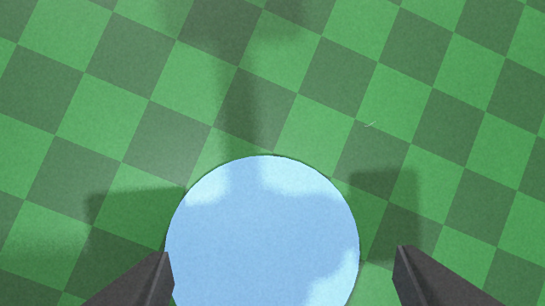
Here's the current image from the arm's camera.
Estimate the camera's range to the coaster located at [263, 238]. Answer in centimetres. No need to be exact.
18 centimetres
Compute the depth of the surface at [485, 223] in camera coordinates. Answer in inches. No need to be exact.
8 inches
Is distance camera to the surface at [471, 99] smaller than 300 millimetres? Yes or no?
Yes
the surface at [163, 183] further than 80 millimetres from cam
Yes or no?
Yes
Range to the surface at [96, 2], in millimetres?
178 millimetres
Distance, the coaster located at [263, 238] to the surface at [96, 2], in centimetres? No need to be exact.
14 centimetres
